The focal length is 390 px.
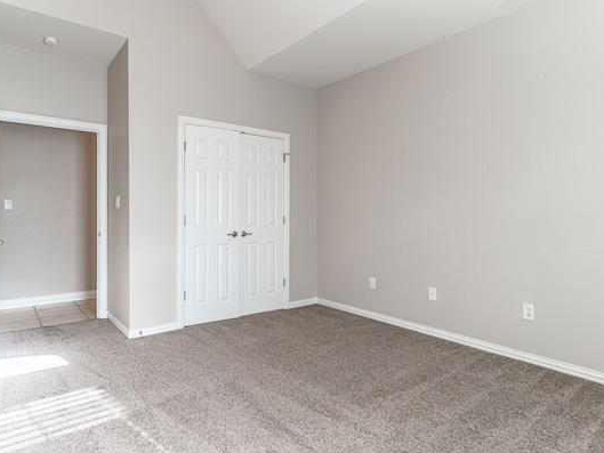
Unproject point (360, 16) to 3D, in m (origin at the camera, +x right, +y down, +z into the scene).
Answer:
(0.45, -1.63, 3.02)

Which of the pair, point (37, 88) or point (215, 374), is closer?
point (215, 374)

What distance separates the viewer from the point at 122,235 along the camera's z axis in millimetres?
3683

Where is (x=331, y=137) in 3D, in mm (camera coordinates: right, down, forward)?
(351, -1057, 4637)

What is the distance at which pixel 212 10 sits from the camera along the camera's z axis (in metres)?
3.87

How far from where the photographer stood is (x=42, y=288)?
4.86 meters

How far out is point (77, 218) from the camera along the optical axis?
16.8 ft

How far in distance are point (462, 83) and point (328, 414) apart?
281cm

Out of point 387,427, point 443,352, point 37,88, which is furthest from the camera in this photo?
point 37,88

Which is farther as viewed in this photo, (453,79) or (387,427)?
(453,79)

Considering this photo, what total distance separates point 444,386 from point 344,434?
2.97 ft

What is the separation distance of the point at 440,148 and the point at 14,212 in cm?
487

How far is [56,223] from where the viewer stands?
4957mm

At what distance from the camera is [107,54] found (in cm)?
382

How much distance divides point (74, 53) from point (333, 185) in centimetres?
298

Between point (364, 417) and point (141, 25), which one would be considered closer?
point (364, 417)

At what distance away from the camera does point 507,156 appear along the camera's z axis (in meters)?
3.06

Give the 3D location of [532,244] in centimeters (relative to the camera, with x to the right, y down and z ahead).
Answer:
(172, 14, 293)

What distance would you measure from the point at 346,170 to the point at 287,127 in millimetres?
870

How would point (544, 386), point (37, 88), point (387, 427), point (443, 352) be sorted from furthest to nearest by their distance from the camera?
point (37, 88) > point (443, 352) > point (544, 386) > point (387, 427)

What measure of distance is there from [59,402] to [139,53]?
2.89 m

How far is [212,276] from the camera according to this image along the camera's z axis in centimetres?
404

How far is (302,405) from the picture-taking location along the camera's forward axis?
7.36 ft
